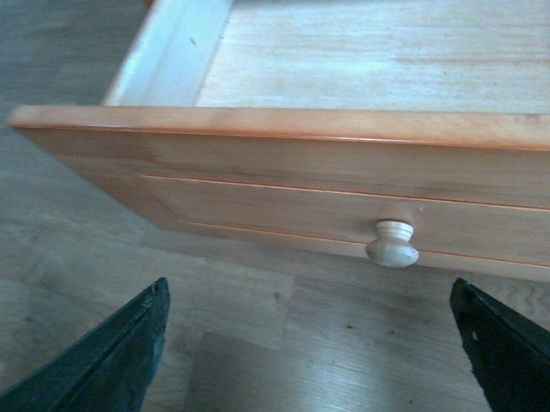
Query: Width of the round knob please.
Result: 0.020 metres
